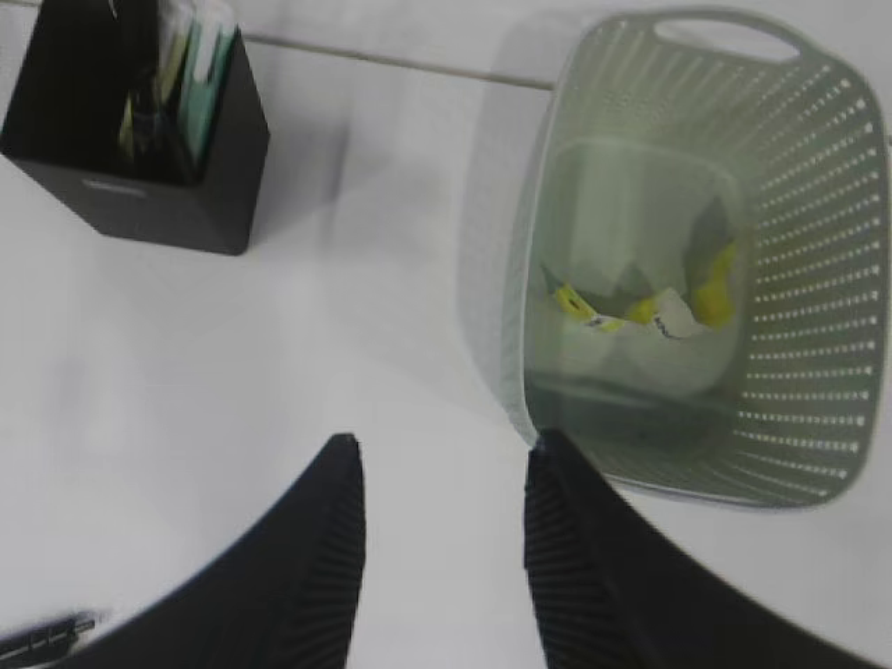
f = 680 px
<question>Estimate how far the basket @ (836, 208) sits to the left or right of the gripper tips.</question>
<answer>right: 7.5 inches</answer>
<question>What's the forward offset of the basket @ (836, 208) from the fingertips along the tool axis?</question>
<answer>about 8.3 inches</answer>
